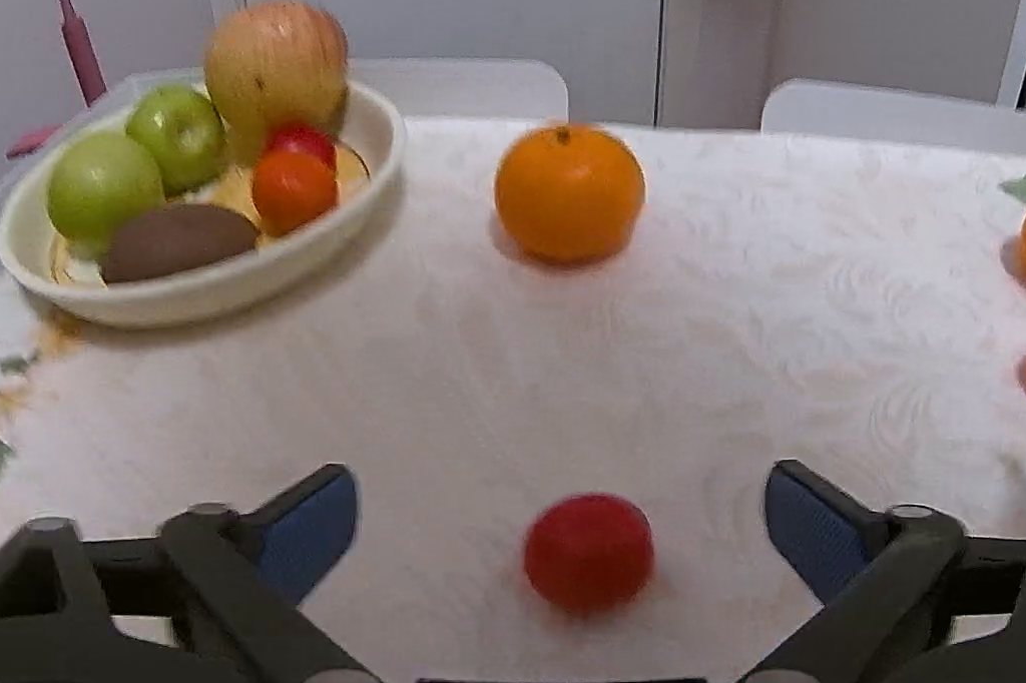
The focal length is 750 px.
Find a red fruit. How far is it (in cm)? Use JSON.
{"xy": [588, 553], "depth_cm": 17.5}
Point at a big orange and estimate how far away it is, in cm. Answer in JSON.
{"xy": [568, 192], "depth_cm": 28.2}
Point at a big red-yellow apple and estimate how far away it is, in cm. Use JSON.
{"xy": [278, 67], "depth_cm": 31.4}
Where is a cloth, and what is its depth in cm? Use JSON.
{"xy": [723, 332], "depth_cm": 27.3}
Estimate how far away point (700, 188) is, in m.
0.352
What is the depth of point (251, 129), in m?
0.331
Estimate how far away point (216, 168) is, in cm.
34.4
